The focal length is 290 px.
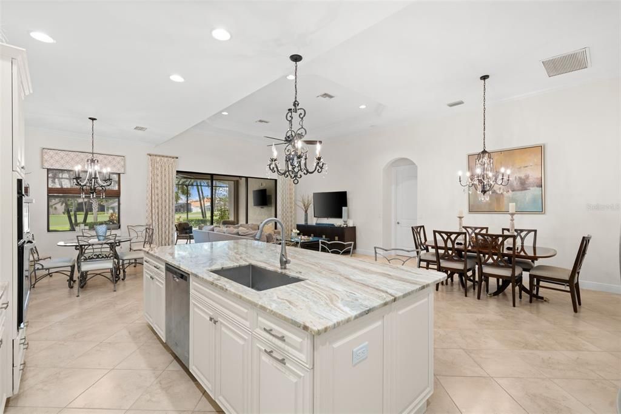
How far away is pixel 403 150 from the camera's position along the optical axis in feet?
21.9

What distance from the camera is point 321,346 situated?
1.16 meters

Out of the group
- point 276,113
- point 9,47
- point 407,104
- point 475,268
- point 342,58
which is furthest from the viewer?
point 276,113

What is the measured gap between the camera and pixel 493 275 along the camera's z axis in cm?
373

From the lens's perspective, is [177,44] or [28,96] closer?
[177,44]

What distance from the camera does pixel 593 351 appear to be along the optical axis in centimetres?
255

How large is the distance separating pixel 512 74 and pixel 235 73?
3893 mm

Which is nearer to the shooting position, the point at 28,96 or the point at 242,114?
the point at 28,96

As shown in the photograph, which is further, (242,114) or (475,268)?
(242,114)

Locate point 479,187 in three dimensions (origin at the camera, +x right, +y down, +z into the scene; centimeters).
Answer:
(298, -34, 504)

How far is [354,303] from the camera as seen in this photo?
54.6 inches

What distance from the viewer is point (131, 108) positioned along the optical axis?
4.60 m

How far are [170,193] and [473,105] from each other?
22.8 feet

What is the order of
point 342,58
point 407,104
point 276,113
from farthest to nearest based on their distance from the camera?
point 276,113, point 407,104, point 342,58

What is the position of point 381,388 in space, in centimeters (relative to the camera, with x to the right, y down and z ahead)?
(36, 91, 144)

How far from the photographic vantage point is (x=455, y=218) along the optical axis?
18.9ft

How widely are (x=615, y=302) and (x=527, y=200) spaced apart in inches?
70.3

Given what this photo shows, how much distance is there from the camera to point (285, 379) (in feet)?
4.11

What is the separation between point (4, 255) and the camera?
1.75m

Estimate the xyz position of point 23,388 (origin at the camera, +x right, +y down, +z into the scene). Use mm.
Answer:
(-2096, 1329, 2088)

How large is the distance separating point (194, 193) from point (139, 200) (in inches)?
52.1

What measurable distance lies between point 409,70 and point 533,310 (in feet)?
11.4

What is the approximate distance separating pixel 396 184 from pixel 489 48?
412 centimetres
